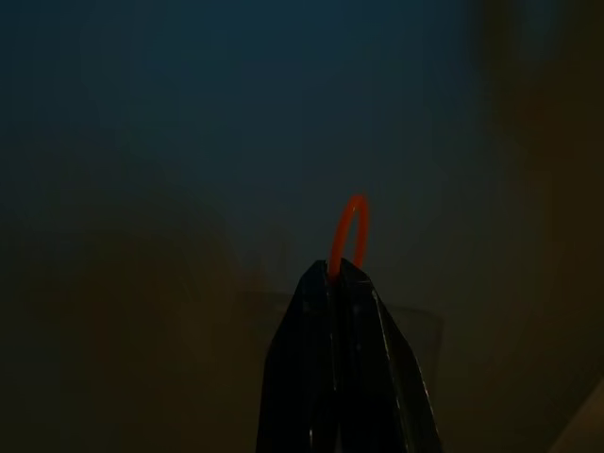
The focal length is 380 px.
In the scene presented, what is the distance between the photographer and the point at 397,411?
6.3 centimetres

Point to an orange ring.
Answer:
(349, 232)

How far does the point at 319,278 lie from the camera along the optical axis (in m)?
0.089

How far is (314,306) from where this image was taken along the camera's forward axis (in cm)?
8.1

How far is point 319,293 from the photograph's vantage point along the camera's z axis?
8.4cm

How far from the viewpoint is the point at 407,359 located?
0.070 m

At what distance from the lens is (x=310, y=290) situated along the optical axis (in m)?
0.085

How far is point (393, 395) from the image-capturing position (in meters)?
0.065
